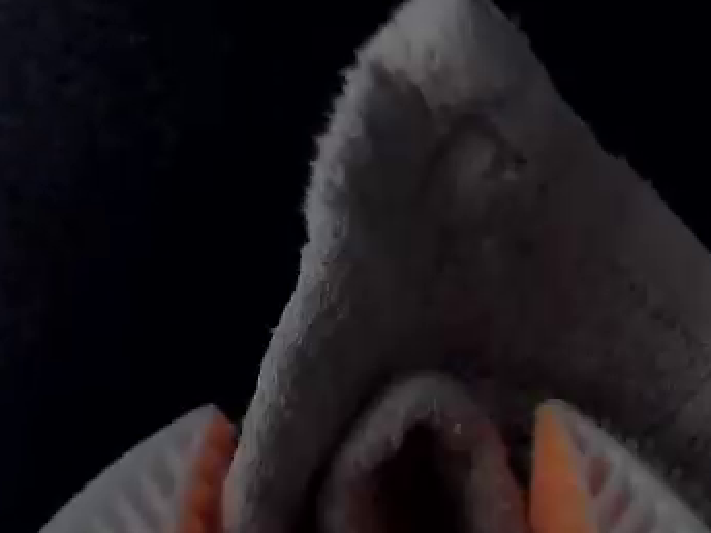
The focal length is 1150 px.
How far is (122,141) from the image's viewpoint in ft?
0.881

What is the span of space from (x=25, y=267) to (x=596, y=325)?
0.165m

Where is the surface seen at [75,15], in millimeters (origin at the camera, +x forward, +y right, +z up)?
(296, -76, 68)

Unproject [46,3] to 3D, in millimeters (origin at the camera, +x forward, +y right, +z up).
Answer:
(304, -87, 74)

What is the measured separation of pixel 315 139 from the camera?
241 mm

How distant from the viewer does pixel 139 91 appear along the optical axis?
27.2 cm

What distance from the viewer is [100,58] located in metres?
0.284

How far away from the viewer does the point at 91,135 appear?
275 mm

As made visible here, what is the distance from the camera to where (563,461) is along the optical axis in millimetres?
120

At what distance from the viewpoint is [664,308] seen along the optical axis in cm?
15.0

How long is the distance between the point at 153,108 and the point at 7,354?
0.226 feet

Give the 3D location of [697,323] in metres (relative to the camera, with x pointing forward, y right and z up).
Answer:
(0.149, 0.046, -0.008)

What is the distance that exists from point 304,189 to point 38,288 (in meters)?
0.074

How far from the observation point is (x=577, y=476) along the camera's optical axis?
117 millimetres

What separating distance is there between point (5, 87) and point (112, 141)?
5.2 centimetres

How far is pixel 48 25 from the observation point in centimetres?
30.0
